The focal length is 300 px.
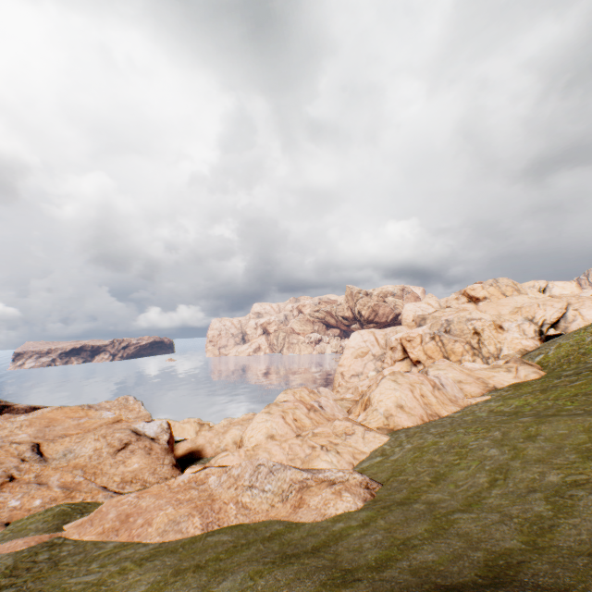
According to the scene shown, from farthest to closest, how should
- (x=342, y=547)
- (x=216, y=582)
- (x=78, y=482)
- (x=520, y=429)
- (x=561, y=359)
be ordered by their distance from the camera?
(x=561, y=359) → (x=78, y=482) → (x=520, y=429) → (x=342, y=547) → (x=216, y=582)

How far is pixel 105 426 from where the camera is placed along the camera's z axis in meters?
34.9

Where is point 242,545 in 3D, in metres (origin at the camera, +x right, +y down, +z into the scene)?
(-2.31, 10.81, 12.84)

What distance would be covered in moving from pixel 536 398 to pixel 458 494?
77.3 ft

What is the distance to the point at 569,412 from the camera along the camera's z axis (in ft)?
75.0

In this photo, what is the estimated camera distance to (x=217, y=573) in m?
10.4

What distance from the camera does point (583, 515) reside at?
9.62 meters

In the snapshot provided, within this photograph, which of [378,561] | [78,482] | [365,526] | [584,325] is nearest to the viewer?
[378,561]

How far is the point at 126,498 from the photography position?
18.7 m

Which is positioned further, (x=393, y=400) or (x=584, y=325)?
(x=584, y=325)

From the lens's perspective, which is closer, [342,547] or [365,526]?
[342,547]

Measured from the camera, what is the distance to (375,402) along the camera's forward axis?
34906 mm

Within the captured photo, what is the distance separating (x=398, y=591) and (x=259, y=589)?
4.41 metres

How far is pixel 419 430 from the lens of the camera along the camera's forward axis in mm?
27328

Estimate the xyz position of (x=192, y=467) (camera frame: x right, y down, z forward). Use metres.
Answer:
(-8.61, 14.33, 24.72)

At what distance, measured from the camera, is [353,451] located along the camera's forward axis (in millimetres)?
24875

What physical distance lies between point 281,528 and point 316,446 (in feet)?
37.7

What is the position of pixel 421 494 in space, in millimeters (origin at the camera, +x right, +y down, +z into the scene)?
(6563, 10390, 15500)

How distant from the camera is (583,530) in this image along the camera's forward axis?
8812 mm

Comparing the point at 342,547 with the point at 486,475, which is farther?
the point at 486,475

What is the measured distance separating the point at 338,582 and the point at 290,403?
98.4 feet

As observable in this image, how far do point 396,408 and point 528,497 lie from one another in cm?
2170

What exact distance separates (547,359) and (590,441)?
47.2 meters
